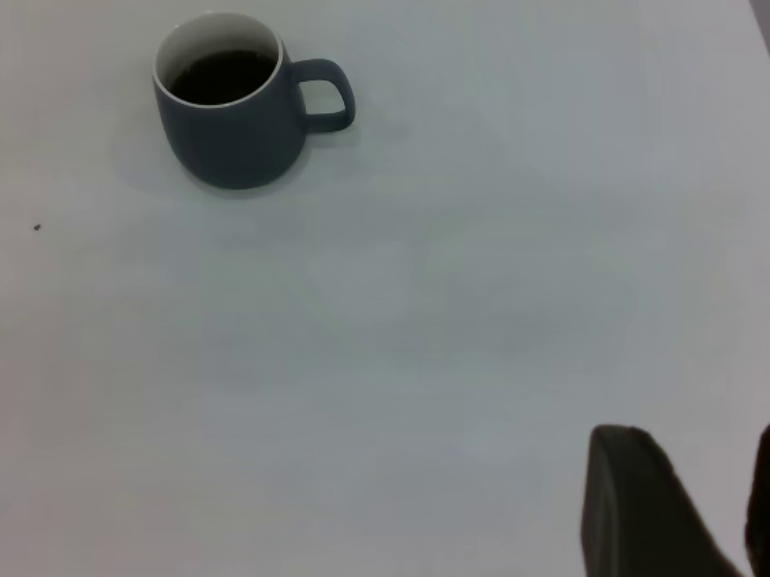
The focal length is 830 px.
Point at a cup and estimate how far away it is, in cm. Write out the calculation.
Position in the image: (238, 143)
Opposite edges: (191, 20), (294, 162)
Apparent size = √((294 - 191)² + (162 - 20)²) = 175 px
Real size ≈ 11.4 cm
Depth = focal length × real size / apparent size = 830 × 11.4 / 175 = 54.1 cm
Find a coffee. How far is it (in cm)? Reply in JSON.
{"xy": [230, 75], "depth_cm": 57.1}
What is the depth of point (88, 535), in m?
0.464
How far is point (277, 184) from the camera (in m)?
0.576
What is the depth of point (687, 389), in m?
0.503
